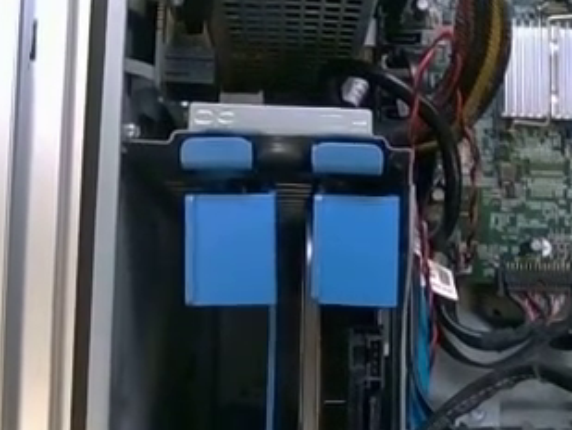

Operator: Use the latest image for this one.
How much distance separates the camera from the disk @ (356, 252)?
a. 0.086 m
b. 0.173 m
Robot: b. 0.173 m
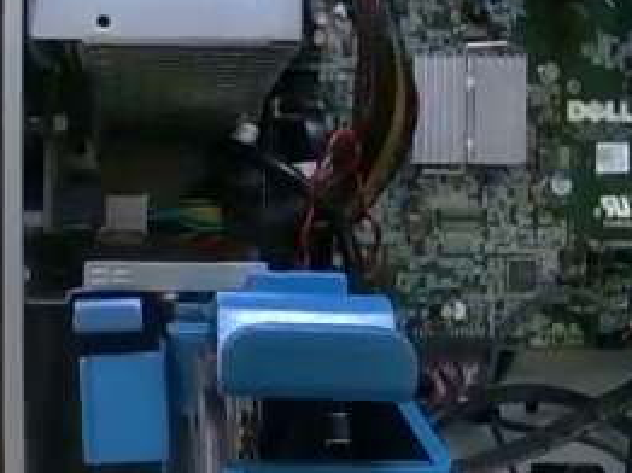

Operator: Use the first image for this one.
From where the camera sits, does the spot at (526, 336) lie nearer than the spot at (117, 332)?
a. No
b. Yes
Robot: a. No
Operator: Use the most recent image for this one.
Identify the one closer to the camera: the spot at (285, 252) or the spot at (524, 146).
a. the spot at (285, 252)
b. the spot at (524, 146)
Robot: a. the spot at (285, 252)
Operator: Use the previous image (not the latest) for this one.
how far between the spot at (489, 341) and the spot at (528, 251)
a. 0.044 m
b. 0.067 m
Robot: a. 0.044 m
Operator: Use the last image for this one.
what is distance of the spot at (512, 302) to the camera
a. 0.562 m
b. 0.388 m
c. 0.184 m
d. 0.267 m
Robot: b. 0.388 m
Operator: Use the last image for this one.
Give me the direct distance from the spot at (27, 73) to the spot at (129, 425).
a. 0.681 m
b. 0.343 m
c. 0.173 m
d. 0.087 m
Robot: d. 0.087 m
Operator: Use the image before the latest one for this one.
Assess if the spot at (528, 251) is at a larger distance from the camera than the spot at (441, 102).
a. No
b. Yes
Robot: b. Yes
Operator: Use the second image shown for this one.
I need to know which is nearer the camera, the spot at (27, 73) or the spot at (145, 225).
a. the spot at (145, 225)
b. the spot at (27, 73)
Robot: b. the spot at (27, 73)
